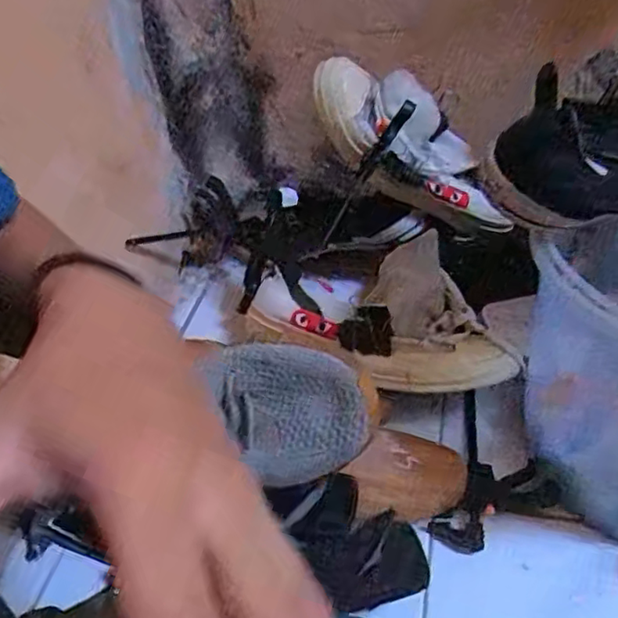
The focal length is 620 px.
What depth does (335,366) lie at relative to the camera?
1.459ft

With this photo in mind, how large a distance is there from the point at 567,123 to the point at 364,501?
315 mm

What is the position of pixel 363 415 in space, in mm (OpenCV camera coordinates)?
(39, 76, 442)

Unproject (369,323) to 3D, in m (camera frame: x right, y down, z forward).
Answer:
(0.056, 0.013, 0.575)

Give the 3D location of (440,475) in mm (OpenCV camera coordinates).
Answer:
(107, 136, 510)

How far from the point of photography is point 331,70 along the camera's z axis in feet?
1.945

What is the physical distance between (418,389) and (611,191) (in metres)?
0.224

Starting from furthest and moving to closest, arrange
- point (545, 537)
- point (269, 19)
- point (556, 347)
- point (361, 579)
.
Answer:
point (269, 19)
point (556, 347)
point (545, 537)
point (361, 579)

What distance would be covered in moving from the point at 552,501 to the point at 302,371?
0.794 ft

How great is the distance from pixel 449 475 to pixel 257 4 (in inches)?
22.63

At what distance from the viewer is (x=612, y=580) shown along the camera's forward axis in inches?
18.46

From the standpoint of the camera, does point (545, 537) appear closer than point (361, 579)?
No

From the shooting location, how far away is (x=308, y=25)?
2.463ft

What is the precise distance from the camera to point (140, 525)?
0.142 meters

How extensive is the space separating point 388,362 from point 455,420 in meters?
0.084

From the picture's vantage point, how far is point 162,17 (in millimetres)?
704

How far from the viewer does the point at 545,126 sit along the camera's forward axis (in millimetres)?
401

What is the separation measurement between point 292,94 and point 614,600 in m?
0.658

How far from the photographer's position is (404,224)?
680 mm

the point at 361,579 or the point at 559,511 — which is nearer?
the point at 361,579

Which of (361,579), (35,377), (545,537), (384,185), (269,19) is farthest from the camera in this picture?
(269,19)

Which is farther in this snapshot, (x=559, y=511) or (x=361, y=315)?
(x=361, y=315)

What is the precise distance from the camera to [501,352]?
538mm
